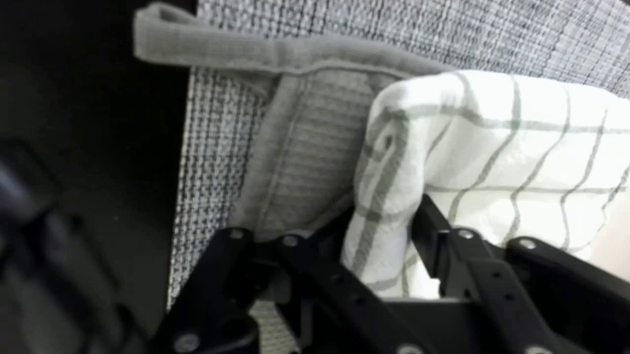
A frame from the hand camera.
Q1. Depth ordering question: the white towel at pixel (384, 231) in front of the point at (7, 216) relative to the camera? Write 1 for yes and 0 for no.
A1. 0

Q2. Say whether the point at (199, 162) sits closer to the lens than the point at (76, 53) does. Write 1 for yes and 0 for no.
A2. 0

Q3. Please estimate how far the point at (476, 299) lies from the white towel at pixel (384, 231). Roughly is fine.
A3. 2 inches

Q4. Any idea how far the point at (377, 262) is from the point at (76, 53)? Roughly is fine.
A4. 5 inches

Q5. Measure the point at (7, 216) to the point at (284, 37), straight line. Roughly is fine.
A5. 4 inches

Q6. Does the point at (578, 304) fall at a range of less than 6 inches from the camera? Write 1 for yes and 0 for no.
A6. 1

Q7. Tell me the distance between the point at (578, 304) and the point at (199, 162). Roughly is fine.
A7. 5 inches

